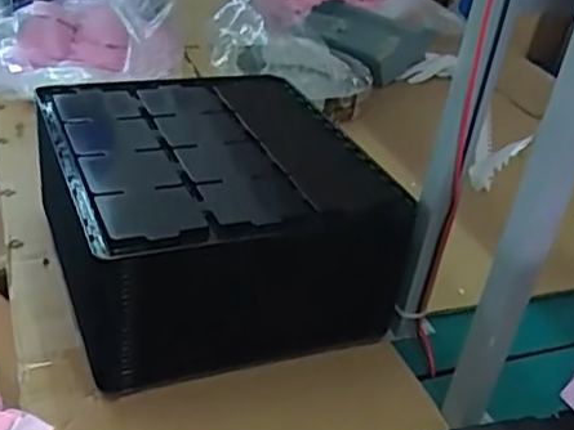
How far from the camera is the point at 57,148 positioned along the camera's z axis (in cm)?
77.4

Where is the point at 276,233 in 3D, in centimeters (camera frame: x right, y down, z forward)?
(-1.0, 1.8, 69.2)

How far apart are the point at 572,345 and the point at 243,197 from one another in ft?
1.583

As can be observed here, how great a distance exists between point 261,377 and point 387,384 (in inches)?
5.63

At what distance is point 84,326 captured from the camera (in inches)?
26.21

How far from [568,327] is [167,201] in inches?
21.89

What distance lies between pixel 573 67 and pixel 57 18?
118.7cm

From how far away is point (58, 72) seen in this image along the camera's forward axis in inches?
48.80

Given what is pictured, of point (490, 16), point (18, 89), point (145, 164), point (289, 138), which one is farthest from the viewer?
point (18, 89)

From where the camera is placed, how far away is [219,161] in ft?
2.608

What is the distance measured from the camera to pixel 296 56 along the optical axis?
144.6 centimetres

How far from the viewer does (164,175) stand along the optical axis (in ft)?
2.472

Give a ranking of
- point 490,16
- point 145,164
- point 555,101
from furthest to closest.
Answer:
1. point 145,164
2. point 490,16
3. point 555,101

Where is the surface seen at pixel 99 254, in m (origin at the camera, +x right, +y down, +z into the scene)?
(-0.165, 0.035, 0.632)

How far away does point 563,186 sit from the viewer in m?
0.610

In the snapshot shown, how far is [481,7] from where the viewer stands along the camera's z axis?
2.192 ft

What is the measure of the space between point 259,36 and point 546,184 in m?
0.711

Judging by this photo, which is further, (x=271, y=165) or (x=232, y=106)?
(x=232, y=106)

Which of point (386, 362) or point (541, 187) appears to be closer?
point (541, 187)

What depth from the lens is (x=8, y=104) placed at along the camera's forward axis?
1.203 metres

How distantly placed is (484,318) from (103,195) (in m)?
0.384

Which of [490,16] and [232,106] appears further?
[232,106]

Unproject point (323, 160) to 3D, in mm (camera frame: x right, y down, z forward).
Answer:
(42, -64, 838)
